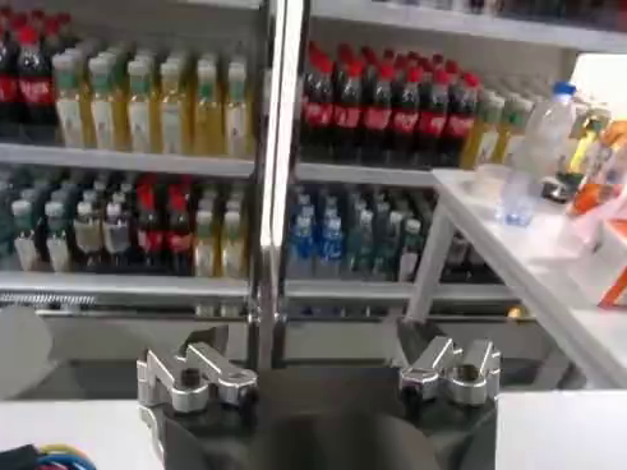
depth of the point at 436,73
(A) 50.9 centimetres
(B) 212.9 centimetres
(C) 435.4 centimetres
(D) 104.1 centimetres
D
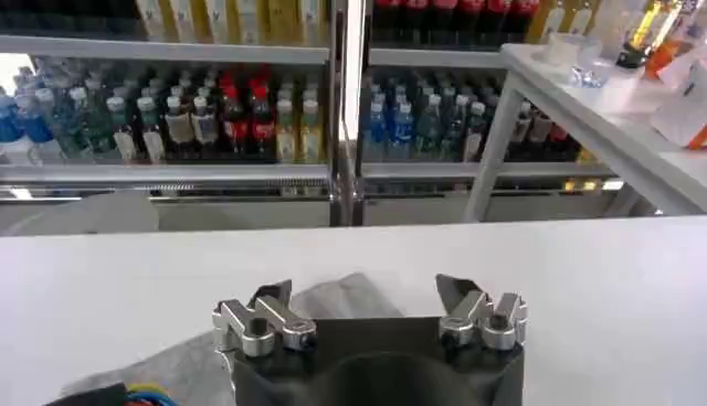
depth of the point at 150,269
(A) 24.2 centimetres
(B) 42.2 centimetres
A
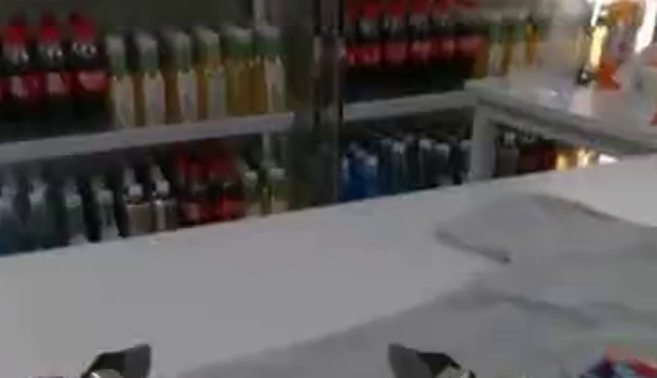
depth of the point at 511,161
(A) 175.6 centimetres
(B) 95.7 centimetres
A
